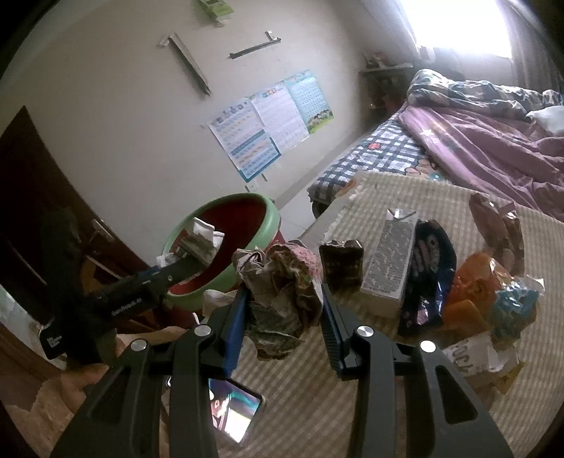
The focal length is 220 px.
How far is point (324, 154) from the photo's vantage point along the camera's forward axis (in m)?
2.052

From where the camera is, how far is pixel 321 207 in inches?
42.45

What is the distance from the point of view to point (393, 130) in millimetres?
1101

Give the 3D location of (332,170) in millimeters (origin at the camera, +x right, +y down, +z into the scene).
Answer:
(251, -340, 1039)

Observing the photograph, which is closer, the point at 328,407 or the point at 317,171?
the point at 328,407

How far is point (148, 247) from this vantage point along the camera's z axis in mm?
1340

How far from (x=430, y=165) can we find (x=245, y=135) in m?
1.296

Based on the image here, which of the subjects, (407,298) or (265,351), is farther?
(407,298)

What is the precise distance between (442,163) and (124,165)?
1.769m

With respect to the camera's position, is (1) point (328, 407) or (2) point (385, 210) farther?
(2) point (385, 210)

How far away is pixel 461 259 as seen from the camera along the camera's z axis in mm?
189

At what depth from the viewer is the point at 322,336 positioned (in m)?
0.217

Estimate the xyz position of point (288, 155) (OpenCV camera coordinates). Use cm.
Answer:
(5.0, -71.9, 181.2)

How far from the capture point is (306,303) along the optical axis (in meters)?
0.098

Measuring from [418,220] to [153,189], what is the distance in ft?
4.897

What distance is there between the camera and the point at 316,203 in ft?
3.580

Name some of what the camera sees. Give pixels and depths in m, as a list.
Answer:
- grey-and-white carton (391, 260): 0.185 m
- lit screen (232, 412): 0.181 m

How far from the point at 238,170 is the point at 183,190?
0.453 metres
